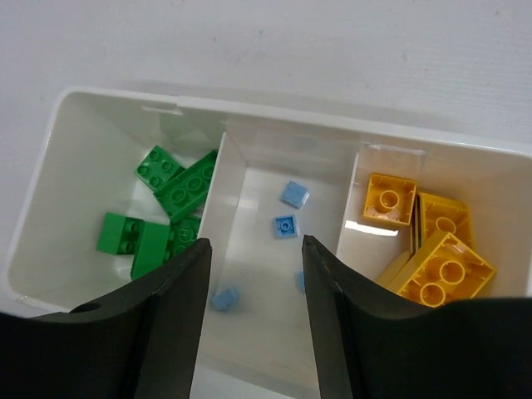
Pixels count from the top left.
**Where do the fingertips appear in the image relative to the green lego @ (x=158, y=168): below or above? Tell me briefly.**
The fingertips appear below the green lego @ (x=158, y=168) in the image.

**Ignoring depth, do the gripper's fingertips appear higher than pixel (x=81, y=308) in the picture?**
Yes.

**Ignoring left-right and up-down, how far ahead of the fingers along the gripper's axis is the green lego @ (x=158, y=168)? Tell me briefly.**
Approx. 11.6 centimeters.

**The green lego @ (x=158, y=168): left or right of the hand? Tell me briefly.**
Left for the green lego @ (x=158, y=168).

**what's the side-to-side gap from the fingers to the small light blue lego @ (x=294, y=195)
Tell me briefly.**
Probably 2.6 centimeters to the right.

